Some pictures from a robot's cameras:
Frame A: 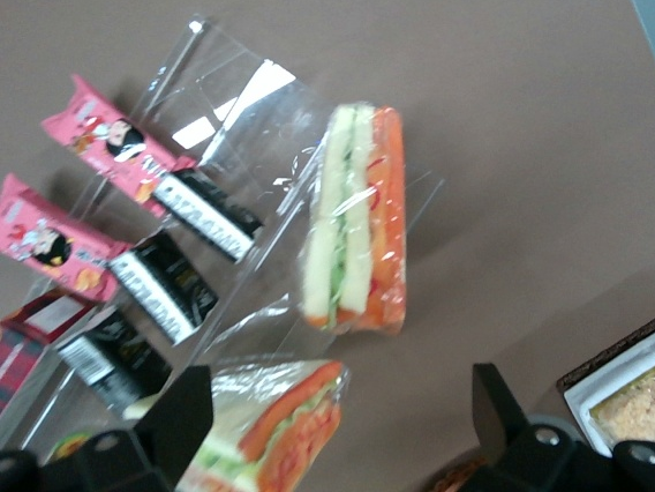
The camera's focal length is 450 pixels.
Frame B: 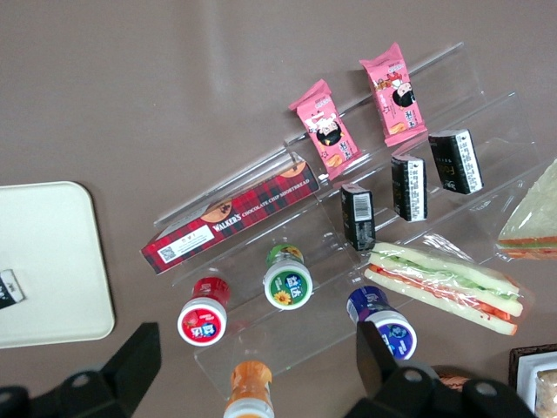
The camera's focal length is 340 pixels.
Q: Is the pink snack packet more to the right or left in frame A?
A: left
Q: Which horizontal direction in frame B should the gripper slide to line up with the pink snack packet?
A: right
